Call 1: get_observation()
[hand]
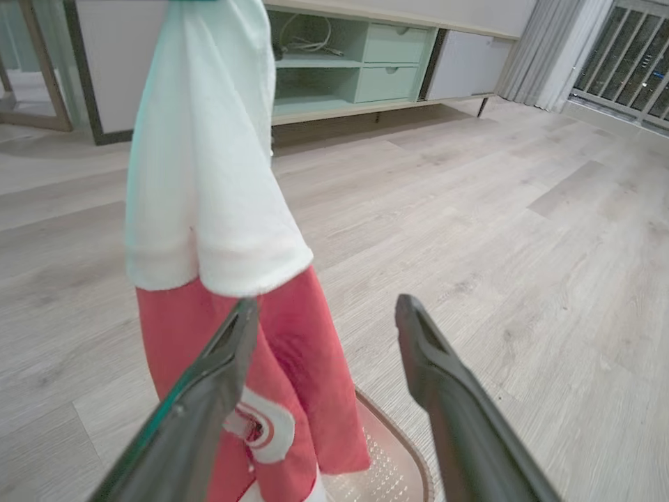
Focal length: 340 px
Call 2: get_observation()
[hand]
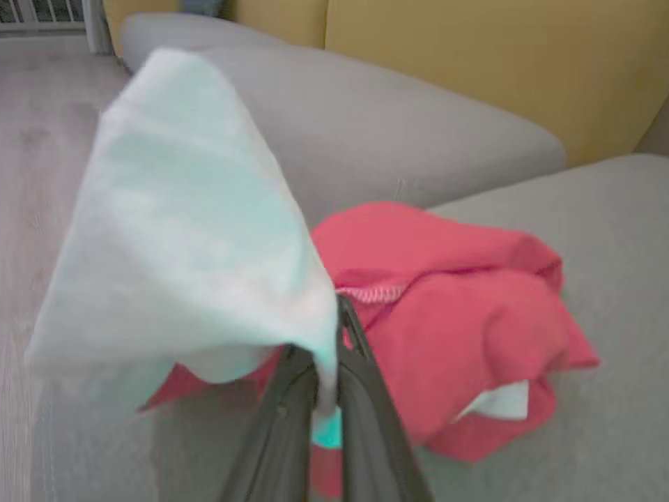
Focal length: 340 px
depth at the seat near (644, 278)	35.0 cm.
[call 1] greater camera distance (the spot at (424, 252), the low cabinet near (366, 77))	The low cabinet near (366, 77).
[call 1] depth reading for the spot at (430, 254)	107.8 cm.
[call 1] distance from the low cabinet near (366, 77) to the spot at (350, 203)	63.7 cm.
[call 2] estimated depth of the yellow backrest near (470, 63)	105.8 cm.
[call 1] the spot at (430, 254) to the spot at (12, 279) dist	106.2 cm.
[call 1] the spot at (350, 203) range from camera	123.8 cm.
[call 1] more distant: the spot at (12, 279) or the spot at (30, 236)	The spot at (30, 236).
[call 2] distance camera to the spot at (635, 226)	43.7 cm.
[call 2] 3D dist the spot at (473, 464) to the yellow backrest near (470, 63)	115.2 cm.
